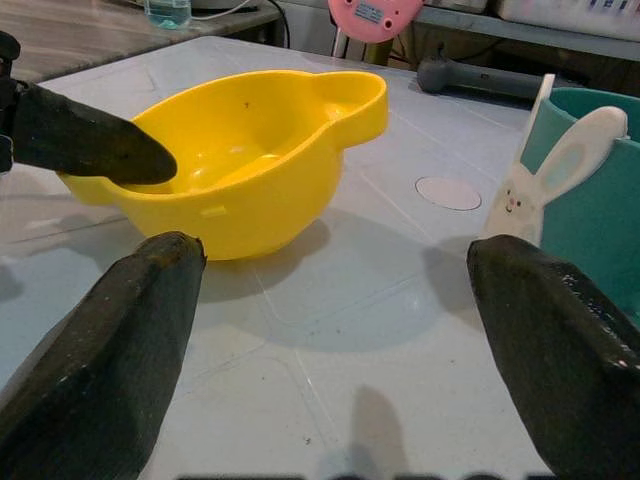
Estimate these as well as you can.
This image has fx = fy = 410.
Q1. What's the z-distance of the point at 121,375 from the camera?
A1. 2.4 in

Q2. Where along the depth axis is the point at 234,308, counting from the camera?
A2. 6.8 in

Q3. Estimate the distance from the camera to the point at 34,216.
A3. 8.3 in

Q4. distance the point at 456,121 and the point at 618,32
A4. 10.8 in

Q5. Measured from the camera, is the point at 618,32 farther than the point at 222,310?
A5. yes

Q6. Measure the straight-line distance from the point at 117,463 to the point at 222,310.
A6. 4.3 in

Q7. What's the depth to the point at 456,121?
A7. 16.4 in

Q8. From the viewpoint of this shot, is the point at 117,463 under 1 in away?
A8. no

